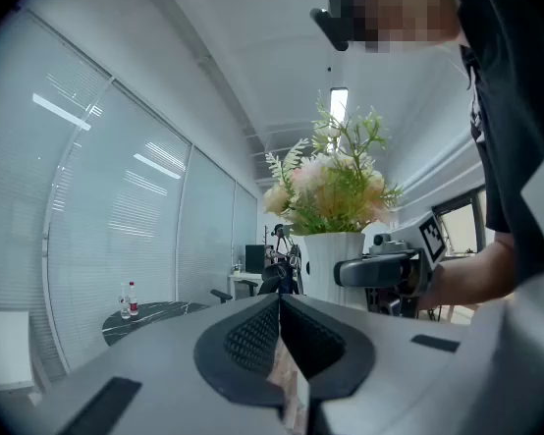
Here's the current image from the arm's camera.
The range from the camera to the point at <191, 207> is 1.592 meters.
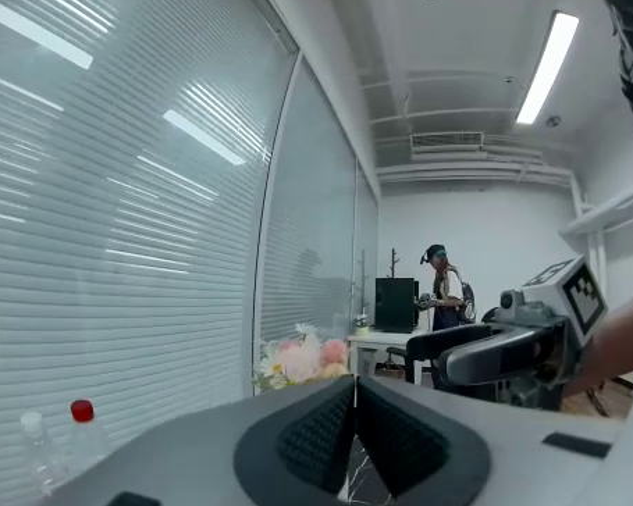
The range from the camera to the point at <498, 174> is 2.033 meters.
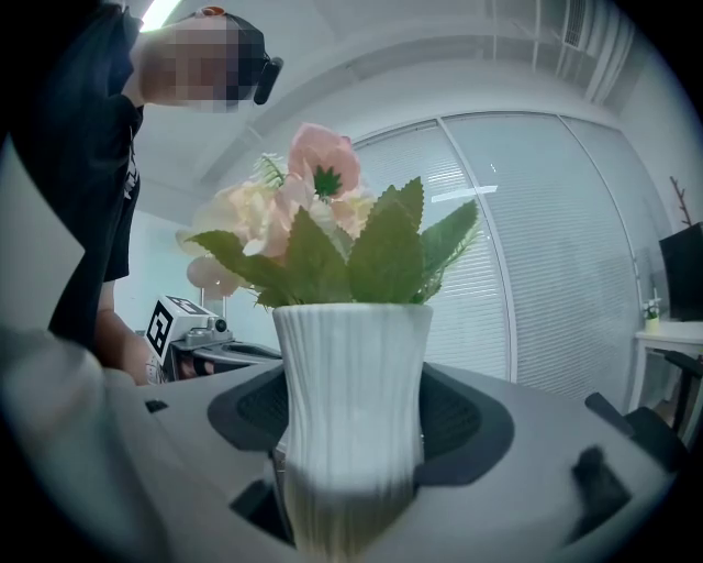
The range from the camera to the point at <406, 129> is 0.900 meters.
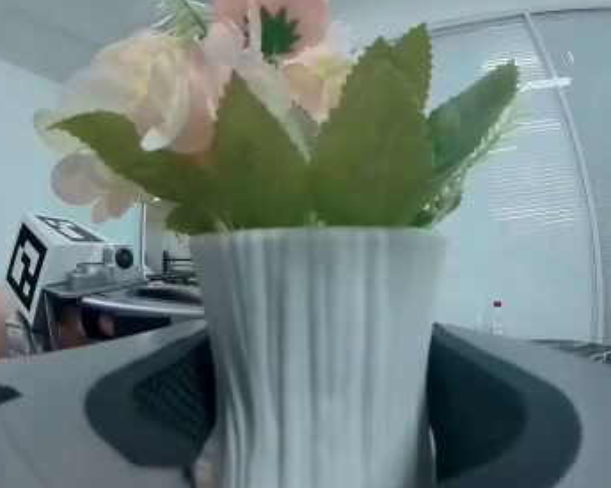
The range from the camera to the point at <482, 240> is 1.114 meters.
